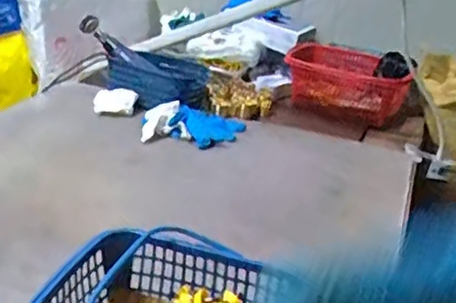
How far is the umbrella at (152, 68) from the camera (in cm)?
131.7
